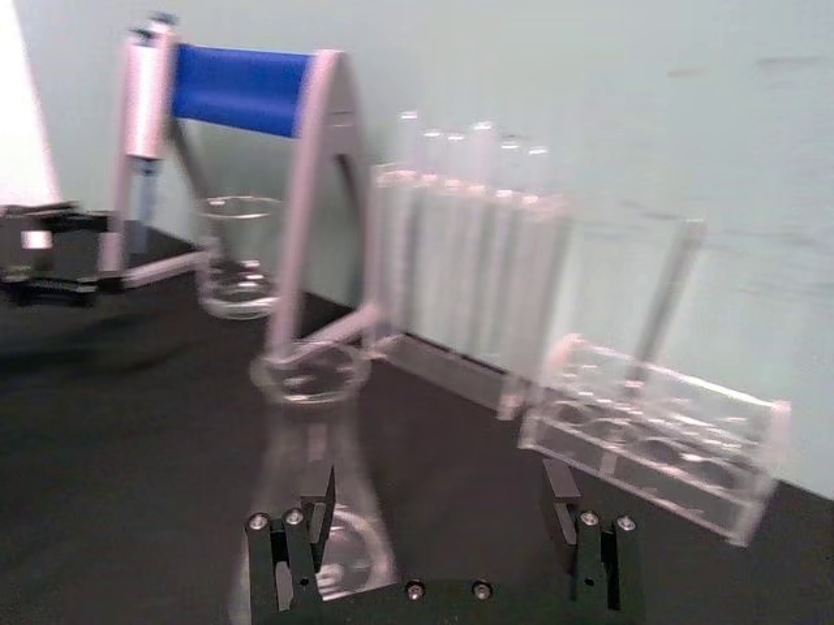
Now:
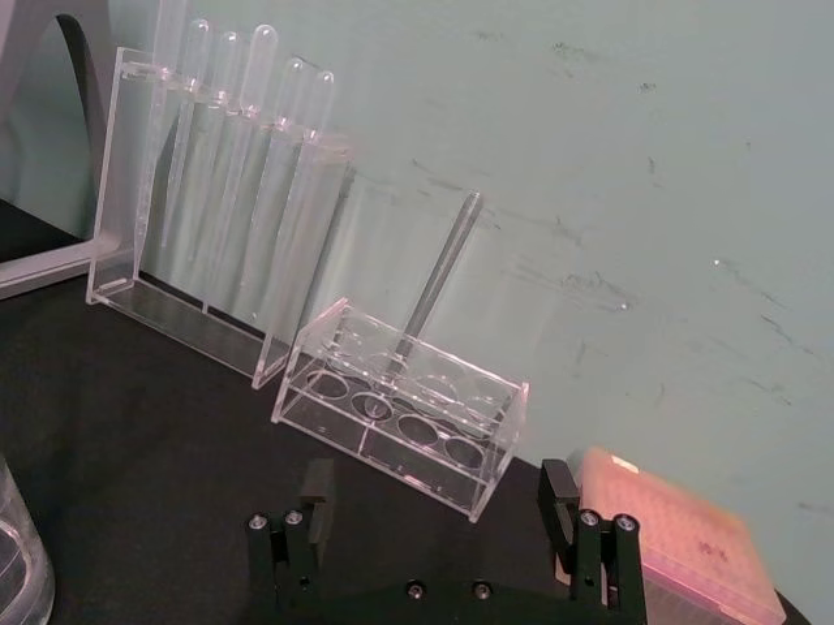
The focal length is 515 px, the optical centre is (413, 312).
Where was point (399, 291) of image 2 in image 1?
[626, 321]
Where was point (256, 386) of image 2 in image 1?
[500, 417]
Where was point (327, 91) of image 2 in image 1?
[541, 162]
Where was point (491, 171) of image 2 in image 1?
[706, 195]
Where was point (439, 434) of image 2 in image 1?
[686, 456]
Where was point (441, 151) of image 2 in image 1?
[650, 187]
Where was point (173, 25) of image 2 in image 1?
[413, 139]
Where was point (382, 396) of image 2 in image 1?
[622, 421]
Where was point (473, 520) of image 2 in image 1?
[735, 541]
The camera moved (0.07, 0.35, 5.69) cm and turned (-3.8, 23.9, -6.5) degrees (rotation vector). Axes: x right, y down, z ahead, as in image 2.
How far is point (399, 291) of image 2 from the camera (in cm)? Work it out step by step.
Match in image 1: (626, 321)
Lens distortion: small
Corrected for the turn = (626, 321) rotated by (3.8, -23.9, 6.5) degrees = (400, 298)
Parallax in y = 298 - 291 = 7 px, too small to triangulate
Estimated depth ≈ 39.8 cm
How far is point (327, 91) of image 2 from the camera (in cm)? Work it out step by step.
Match in image 1: (541, 162)
Lens distortion: small
Corrected for the turn = (541, 162) rotated by (3.8, -23.9, 6.5) degrees = (342, 131)
Parallax in y = 131 - 91 = 40 px
Pixels from centre = 131 - 312 = -181 px
Depth = (focal length * move down - pixels from centre * move ahead) / parallax = (515 * 0.35 - (-181) * 5.69) / 40 = (180.25 - (-1029.89)) / 40 = 1210.14 / 40 = 30.3 cm
